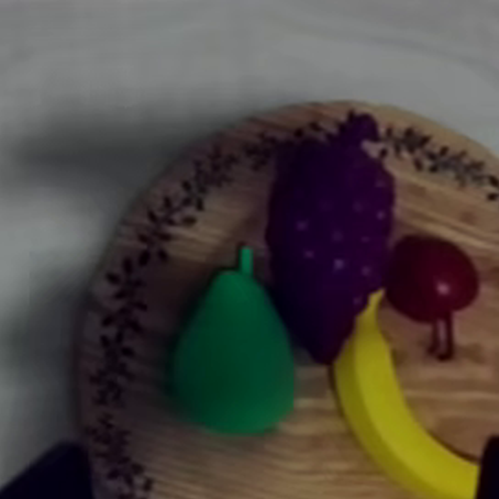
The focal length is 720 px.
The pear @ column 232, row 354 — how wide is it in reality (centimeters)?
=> 6.0 centimeters
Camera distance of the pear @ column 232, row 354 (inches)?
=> 13.1 inches
